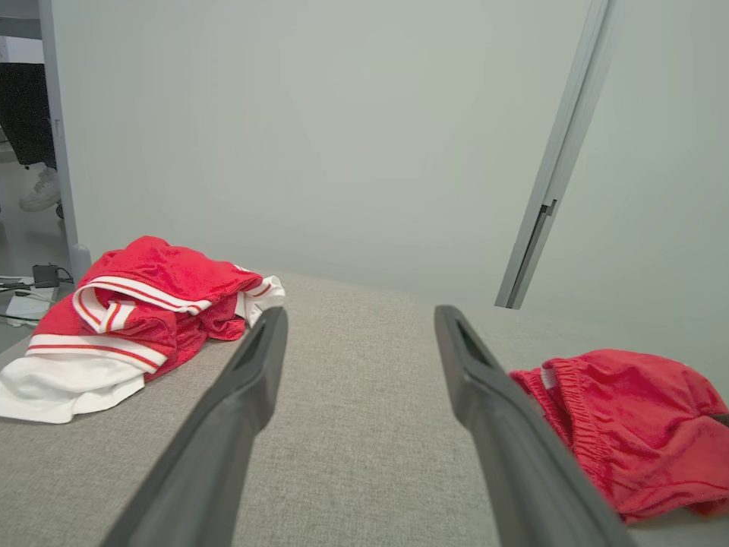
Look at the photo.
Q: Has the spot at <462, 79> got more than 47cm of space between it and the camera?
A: yes
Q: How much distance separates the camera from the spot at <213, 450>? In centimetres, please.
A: 6.3
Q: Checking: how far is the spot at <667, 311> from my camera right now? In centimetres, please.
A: 81.7
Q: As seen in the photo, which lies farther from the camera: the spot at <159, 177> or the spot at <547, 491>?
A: spot at <159, 177>
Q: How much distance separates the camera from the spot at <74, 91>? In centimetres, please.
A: 66.1
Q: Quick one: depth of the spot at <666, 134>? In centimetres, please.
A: 68.7
